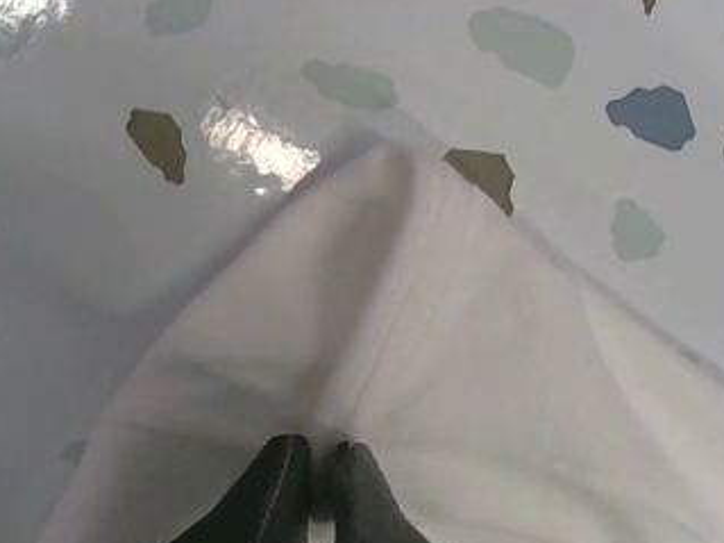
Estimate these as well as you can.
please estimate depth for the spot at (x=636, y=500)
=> The depth is 7.0 inches.
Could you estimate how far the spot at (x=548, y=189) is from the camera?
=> Roughly 6.4 inches from the viewpoint.
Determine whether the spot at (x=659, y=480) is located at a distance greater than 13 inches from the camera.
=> no
